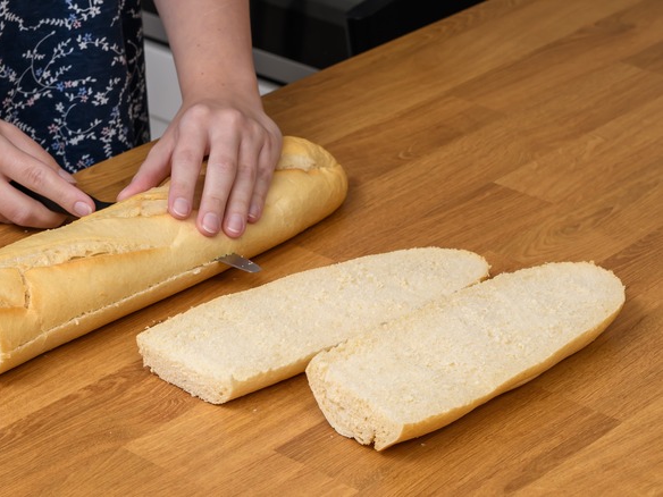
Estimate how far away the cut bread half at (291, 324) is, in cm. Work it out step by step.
Edge pixels: (156, 375), (470, 252)
True size: about 20.8 cm
Size in the image = sqrt((470 - 156)^2 + (375 - 252)^2) = 337 px
Focal length: about 2150 px
Depth = focal length * true size / size in the image = 2150 * 20.8 / 337 = 132.7 cm
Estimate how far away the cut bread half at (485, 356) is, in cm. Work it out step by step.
Edge pixels: (322, 414), (621, 280)
True size: about 19.7 cm
Size in the image = sqrt((621 - 322)^2 + (414 - 280)^2) = 328 px
Depth = focal length * true size / size in the image = 2150 * 19.7 / 328 = 129.1 cm
